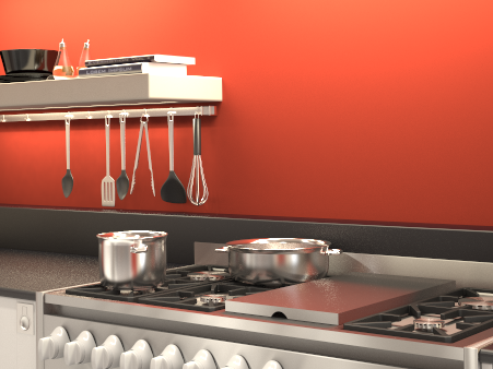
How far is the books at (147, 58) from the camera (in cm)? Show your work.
Edges: (86, 61), (195, 58)
Actual span ≈ 37.8 cm
Apparent span = √((195 − 86)² + (61 − 58)²) = 109 px
Focal length ≈ 970 px
Distance = focal length × actual span / apparent span = 970 × 37.8 / 109 = 336.4 cm
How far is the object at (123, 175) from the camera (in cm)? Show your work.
Edges: (123, 111), (123, 199)
Actual span ≈ 32.7 cm
Apparent span = 199 − 111 = 88 px
Distance = focal length × actual span / apparent span = 970 × 32.7 / 88 = 360.4 cm
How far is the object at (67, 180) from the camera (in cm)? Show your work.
Edges: (106, 115), (107, 207)
Actual span ≈ 35.4 cm
Apparent span = √((107 − 106)² + (207 − 115)²) = 92 px
Distance = focal length × actual span / apparent span = 970 × 35.4 / 92 = 373.2 cm
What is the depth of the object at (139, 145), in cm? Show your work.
Edges: (144, 112), (132, 194)
Actual span ≈ 30.3 cm
Apparent span = √((144 − 132)² + (194 − 112)²) = 83 px
Distance = focal length × actual span / apparent span = 970 × 30.3 / 83 = 354.1 cm
